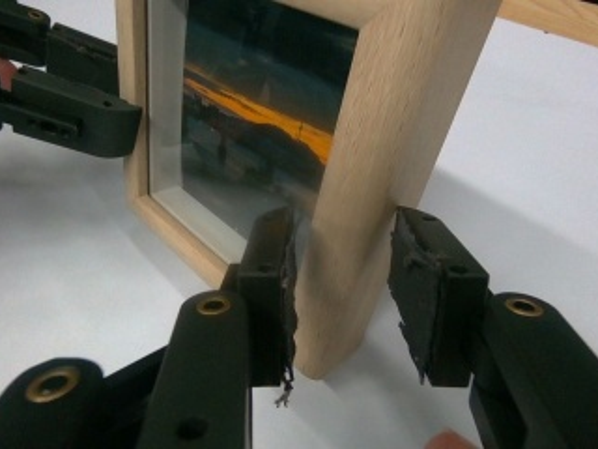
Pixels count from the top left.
What's the 3D distance the surface at 161,159 to the surface at 529,133? [inches]
Somewhere around 7.2 inches.

Could you check if the surface at 176,281 is closer to the camera than 5.4 inches? Reply YES or NO.
NO

Work out whether the surface at 161,159 or the surface at 529,133 is the more distant one.
That would be the surface at 529,133.

What is the distance between the camera and the surface at 583,188? [inches]
It's 7.3 inches away.

Tell me which of the surface at 236,324 and the surface at 400,285 sits nearer to the lens.
It's the surface at 236,324.

